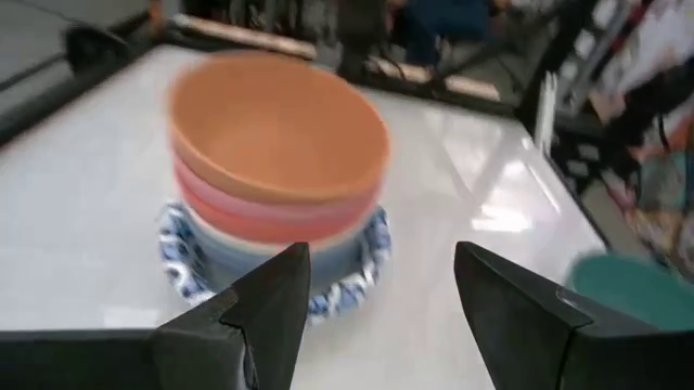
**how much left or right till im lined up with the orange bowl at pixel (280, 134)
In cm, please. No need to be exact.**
7 to the left

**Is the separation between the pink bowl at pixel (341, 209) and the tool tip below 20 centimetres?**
Yes.

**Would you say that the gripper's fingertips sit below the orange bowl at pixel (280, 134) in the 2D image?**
Yes.

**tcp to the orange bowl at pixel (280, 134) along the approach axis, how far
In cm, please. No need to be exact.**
18

